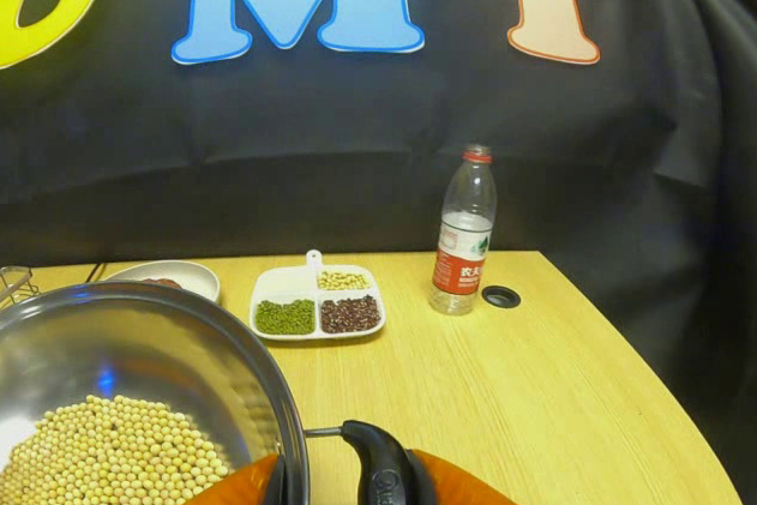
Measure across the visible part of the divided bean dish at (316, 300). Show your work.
Physical size: about 16.3 cm
Opposite edges: (251, 295), (380, 295)
Apparent size = 380 - 251 = 129 px
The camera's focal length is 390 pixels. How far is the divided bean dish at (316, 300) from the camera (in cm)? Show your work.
Distance = focal length * physical size / apparent size = 390 * 16.3 / 129 = 49.3 cm
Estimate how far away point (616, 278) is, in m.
0.620
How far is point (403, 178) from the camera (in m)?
0.530
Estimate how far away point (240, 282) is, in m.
0.529
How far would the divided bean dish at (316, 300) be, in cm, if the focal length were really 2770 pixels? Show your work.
Distance = focal length * physical size / apparent size = 2770 * 16.3 / 129 = 350.0 cm
